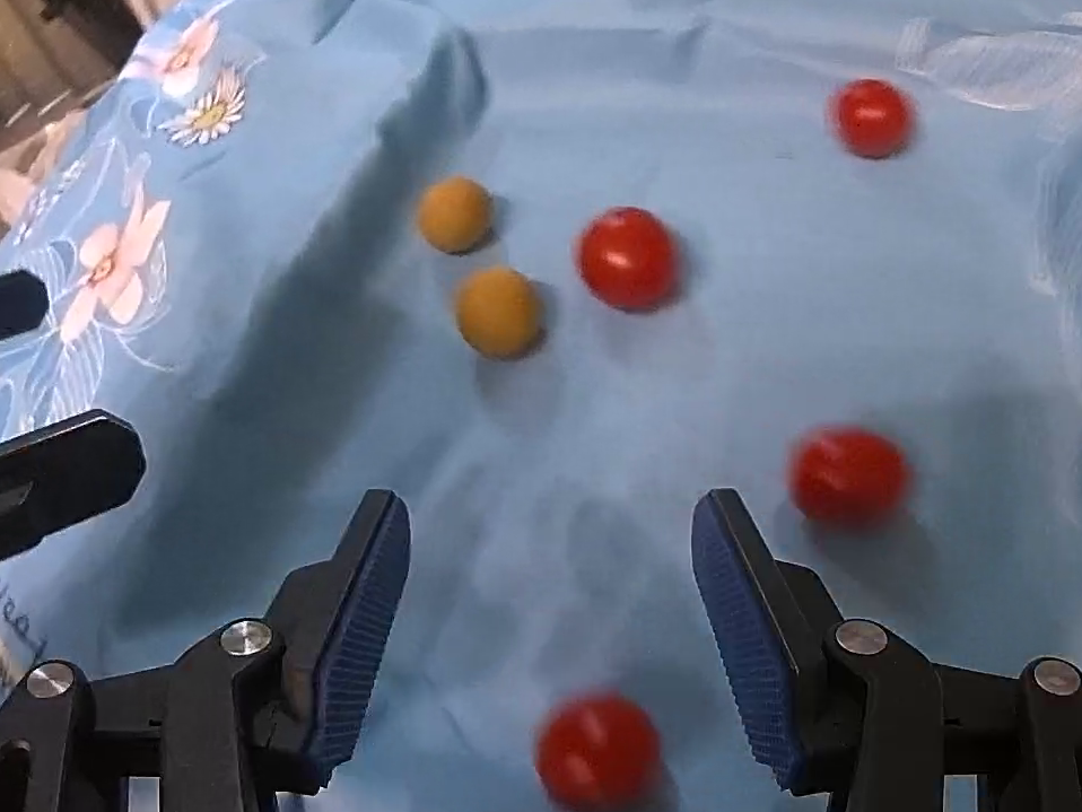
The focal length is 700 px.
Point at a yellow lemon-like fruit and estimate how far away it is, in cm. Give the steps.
Pixel: (494, 307)
Edges: (498, 267), (498, 358)
Size in pixels = 358 - 267 = 91 px
Physical size ≈ 2.8 cm
Depth = focal length · physical size / size in pixels = 700 · 2.8 / 91 = 21.5 cm
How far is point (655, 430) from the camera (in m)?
0.190
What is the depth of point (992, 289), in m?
0.186
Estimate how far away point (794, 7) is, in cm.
25.0
